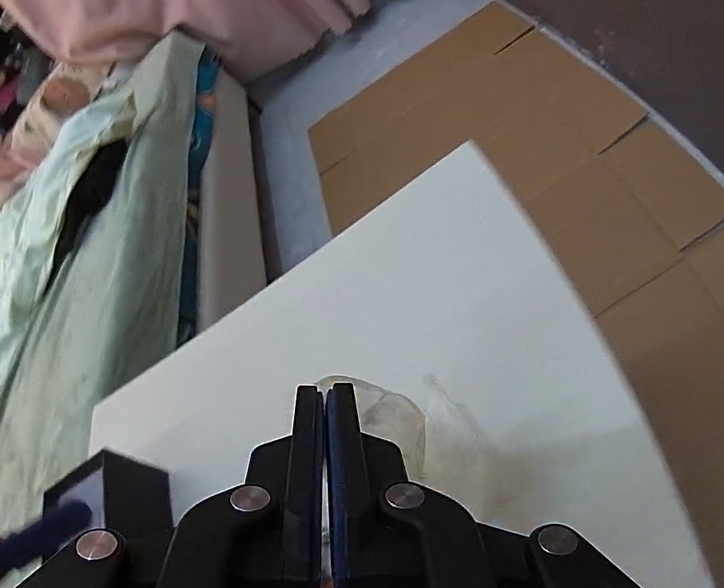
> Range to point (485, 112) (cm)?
97.0 cm
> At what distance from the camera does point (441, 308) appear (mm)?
264 mm
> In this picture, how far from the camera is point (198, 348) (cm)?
38.4 cm
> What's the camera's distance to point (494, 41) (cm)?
106.6 cm
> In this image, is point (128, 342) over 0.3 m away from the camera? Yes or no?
yes
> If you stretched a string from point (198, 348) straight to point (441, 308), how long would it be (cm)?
21.6 cm
